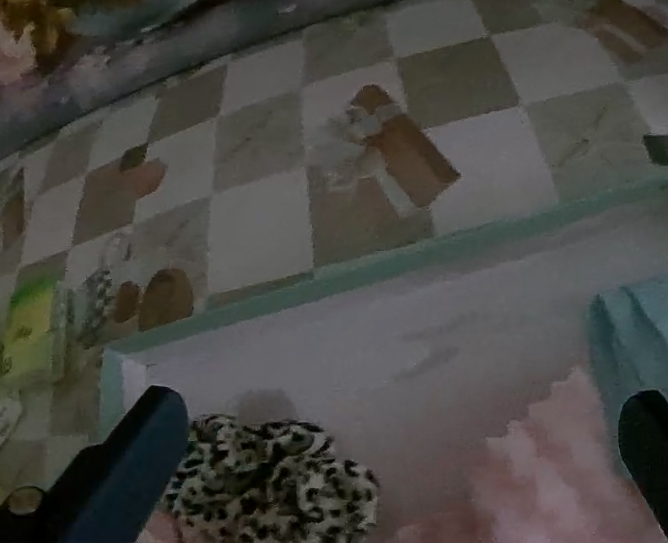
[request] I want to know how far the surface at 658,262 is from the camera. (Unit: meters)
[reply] about 0.196 m
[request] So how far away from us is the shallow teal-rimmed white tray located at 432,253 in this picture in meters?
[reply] about 0.218 m
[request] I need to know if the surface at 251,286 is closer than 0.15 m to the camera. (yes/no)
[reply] no
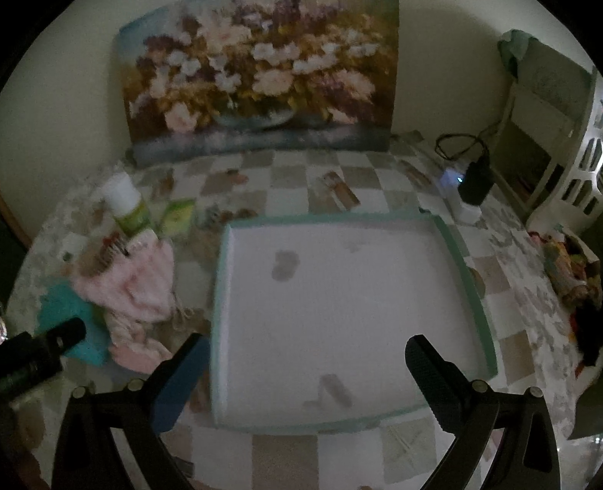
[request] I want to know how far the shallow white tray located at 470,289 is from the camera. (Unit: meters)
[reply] about 0.235 m
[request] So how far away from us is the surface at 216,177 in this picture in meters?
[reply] about 0.407 m
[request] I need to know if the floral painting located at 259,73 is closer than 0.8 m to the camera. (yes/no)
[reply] yes
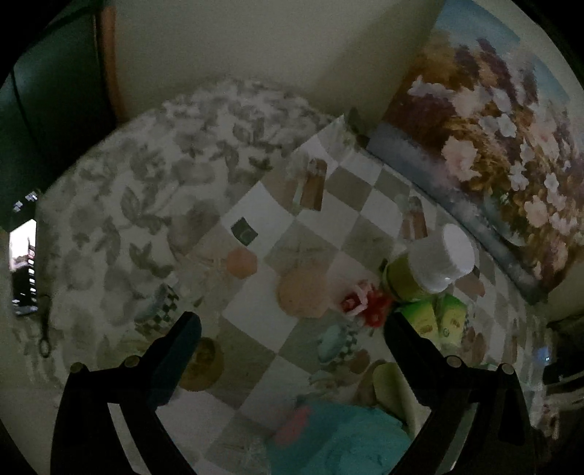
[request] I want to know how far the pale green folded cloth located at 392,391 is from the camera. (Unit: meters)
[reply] about 0.187 m
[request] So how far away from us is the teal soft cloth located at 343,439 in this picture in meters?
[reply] about 0.093 m
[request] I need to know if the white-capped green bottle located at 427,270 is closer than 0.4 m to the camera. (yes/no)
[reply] yes
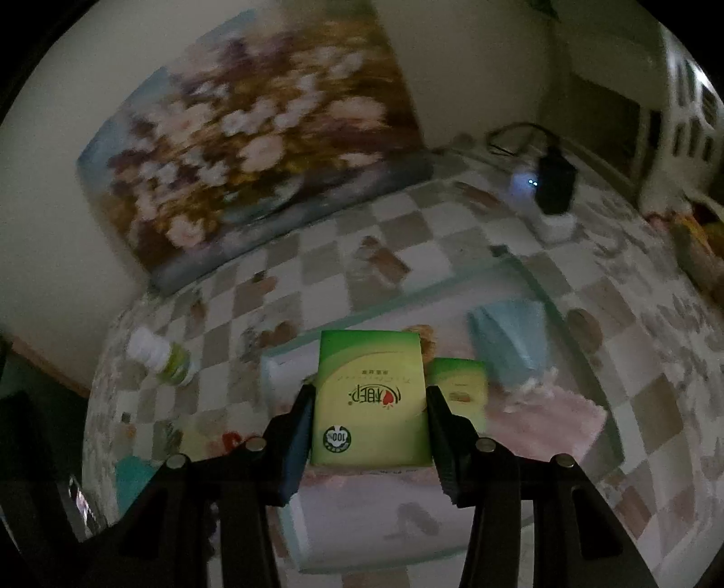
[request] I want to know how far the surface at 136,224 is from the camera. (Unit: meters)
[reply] about 0.381 m
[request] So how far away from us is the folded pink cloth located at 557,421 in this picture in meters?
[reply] about 0.168 m
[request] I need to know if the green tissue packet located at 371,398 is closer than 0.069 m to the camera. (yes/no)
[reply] no
